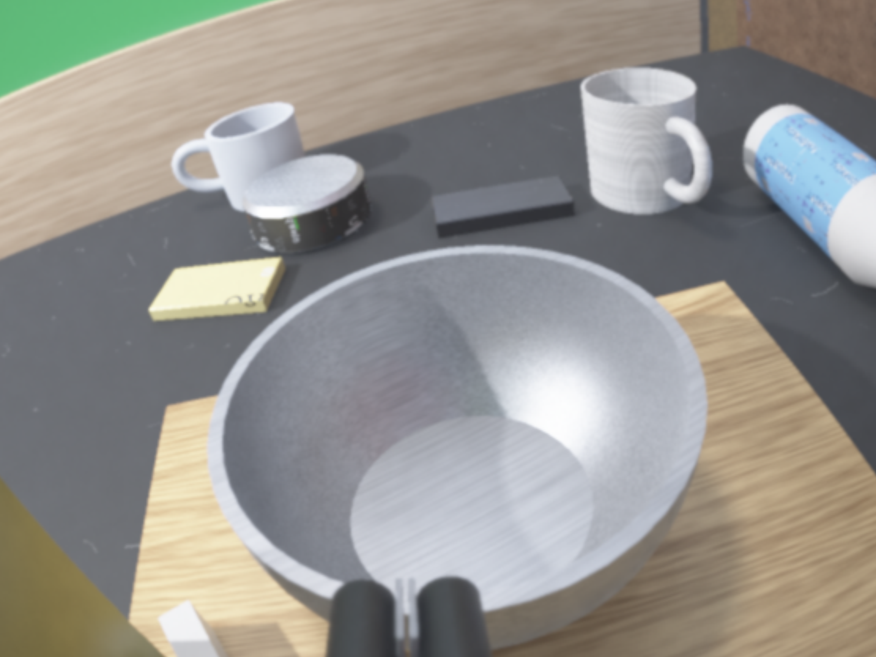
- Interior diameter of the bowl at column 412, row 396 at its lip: 5.7 inches
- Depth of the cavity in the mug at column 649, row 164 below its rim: 2.6 inches
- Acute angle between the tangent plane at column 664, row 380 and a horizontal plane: 82 degrees
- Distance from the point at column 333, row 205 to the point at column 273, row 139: 3.7 inches
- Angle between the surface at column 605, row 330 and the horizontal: 80 degrees
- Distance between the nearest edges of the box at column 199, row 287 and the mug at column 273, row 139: 3.4 inches
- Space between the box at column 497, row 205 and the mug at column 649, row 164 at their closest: 0.7 inches
